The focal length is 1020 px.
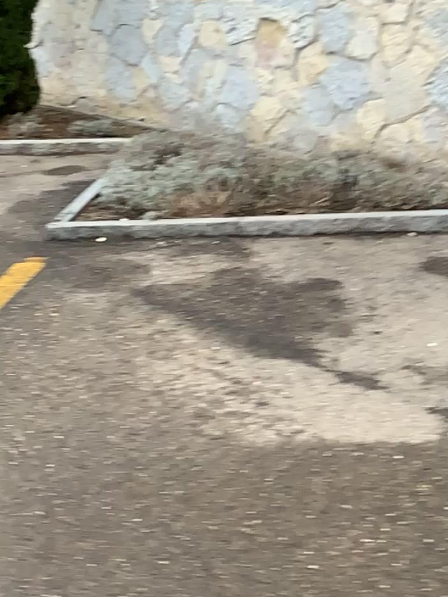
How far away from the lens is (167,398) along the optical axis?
339 centimetres

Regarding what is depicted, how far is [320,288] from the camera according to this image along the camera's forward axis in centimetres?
431

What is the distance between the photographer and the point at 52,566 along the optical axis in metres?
2.52

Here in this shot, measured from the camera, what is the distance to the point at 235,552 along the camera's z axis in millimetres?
2514

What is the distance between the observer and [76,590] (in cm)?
242

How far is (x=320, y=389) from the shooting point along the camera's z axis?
3.36 metres

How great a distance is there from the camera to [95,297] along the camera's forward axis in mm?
4371

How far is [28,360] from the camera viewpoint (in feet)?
12.4

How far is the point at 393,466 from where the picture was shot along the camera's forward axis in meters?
2.85
